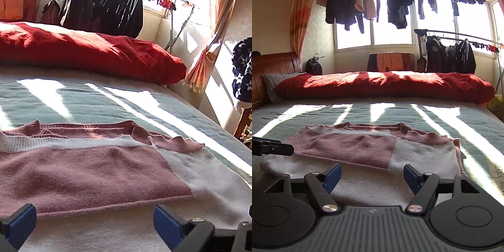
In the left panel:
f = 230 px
Is the point at [119, 205] less than 50 centimetres out from the lens?

yes

Does the point at [215, 3] lie beyond 100 centimetres of the camera?

yes

Which object lies further away from the lens, the point at [30, 92] or the point at [30, 164]?

point at [30, 92]

Estimate the distance from the camera to the point at [134, 79]. I need it in centimeters.

96.3

